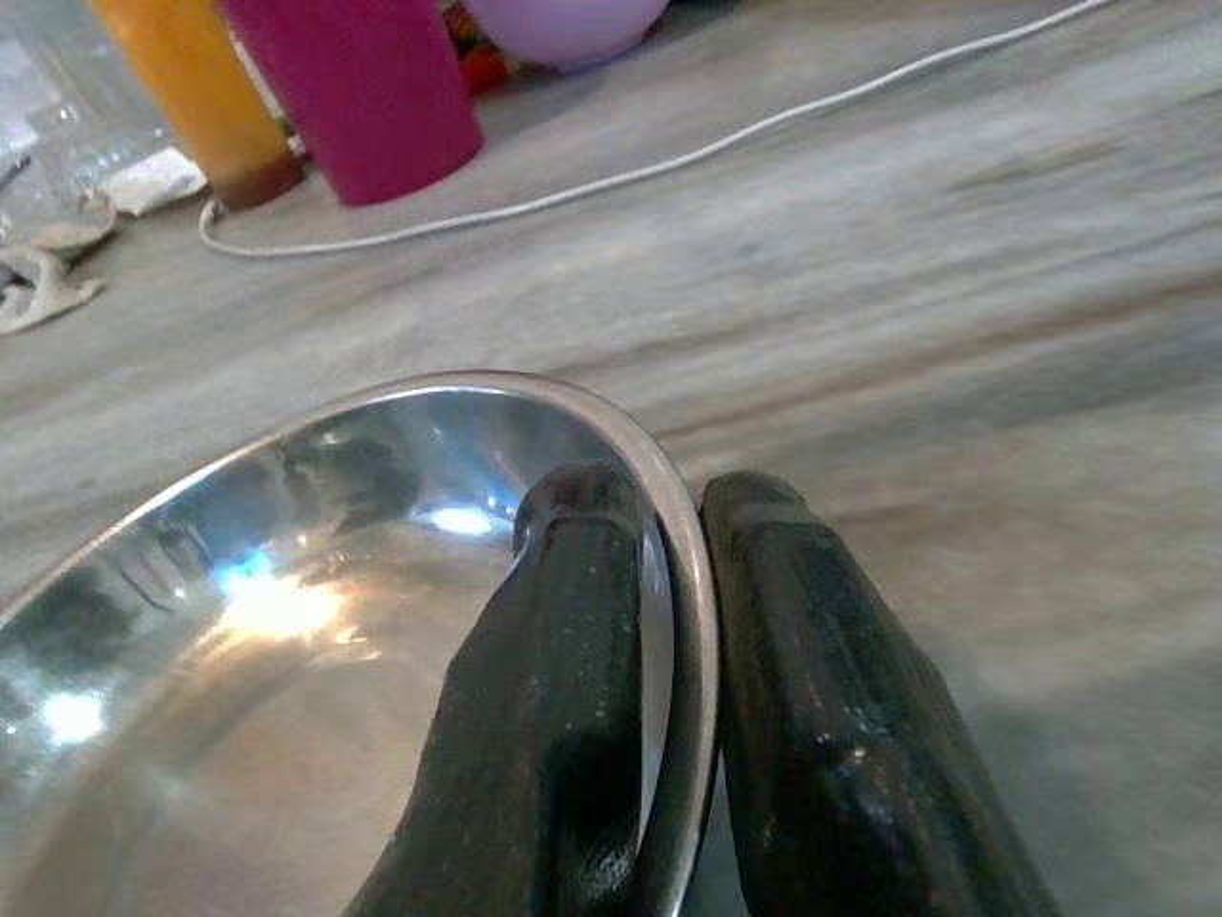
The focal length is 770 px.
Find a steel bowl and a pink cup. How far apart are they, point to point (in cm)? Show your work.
Steel bowl: at (222, 673), depth ≈ 15.8 cm
Pink cup: at (363, 71), depth ≈ 31.1 cm
Gap across the image ≈ 20.1 cm
Depth gap = 31.1 − 15.8 = 15.3 cm
Straight-line distance = √(gap across the image² + depth gap²) = √(20.1² + 15.3²) = 25.3 cm
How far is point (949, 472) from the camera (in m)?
0.13
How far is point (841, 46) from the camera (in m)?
0.29
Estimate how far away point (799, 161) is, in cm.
23.4
